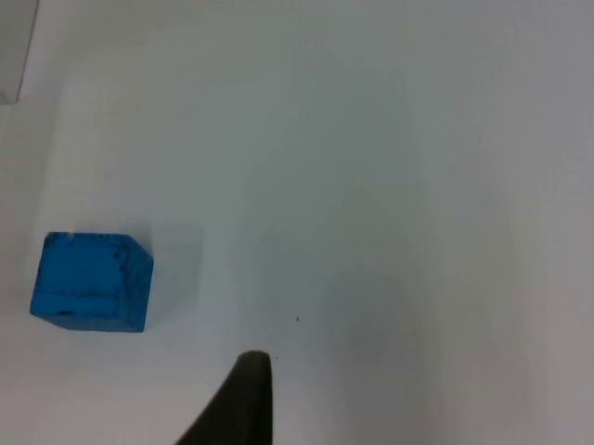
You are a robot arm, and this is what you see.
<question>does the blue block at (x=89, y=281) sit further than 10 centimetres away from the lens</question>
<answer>Yes</answer>
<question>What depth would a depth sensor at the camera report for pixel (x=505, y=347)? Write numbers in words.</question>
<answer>Thirty-five centimetres</answer>
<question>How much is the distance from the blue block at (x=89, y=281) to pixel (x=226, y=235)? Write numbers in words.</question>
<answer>Ten centimetres</answer>
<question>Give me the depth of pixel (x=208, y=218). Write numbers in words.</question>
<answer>Thirty-nine centimetres</answer>
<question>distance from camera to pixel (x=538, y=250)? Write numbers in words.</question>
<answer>Thirty-seven centimetres</answer>
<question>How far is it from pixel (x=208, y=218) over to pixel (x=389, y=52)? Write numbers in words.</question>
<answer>Nineteen centimetres</answer>
